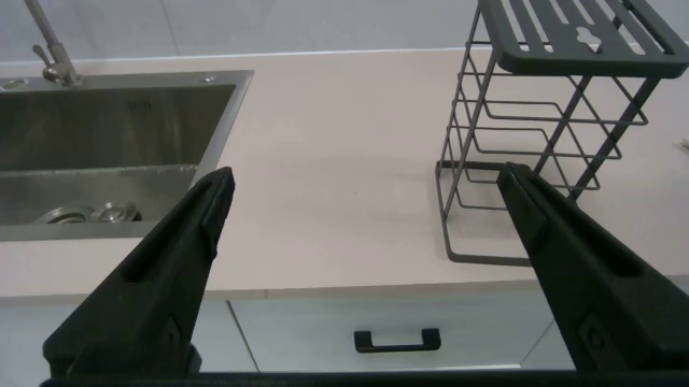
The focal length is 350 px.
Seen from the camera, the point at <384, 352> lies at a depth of 435 millimeters.
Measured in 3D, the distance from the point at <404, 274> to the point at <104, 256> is 302 millimeters.
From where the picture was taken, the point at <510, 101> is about 513 millimeters away.
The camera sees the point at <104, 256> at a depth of 357 millimeters.
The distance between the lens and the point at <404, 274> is 326 millimeters.
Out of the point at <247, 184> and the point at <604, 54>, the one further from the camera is the point at <247, 184>.
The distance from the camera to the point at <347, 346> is 435 millimeters.
